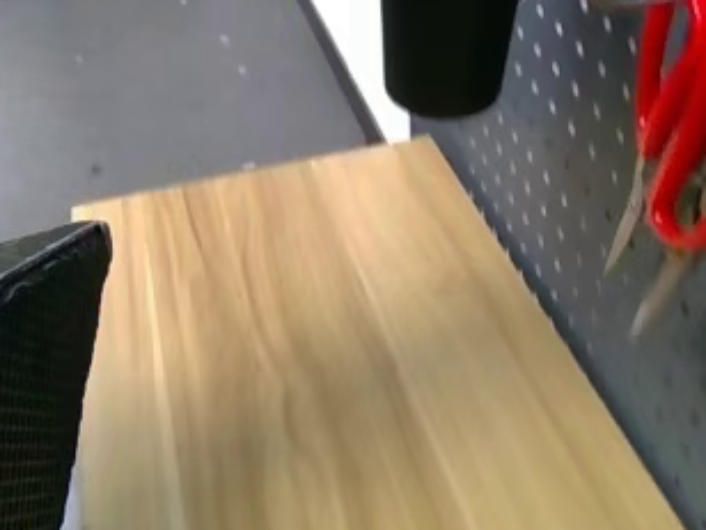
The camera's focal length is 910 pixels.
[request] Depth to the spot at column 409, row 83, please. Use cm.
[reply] Roughly 44.0 centimeters.
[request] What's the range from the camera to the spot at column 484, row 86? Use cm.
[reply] The spot at column 484, row 86 sits about 43.2 centimeters away.
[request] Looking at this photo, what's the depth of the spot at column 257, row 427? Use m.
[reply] Somewhere near 0.512 meters.
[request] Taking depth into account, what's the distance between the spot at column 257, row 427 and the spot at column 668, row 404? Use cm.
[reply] I get 21.7 centimeters.
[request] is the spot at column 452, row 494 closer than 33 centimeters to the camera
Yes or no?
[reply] no
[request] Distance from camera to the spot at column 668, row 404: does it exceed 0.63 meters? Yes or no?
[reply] no
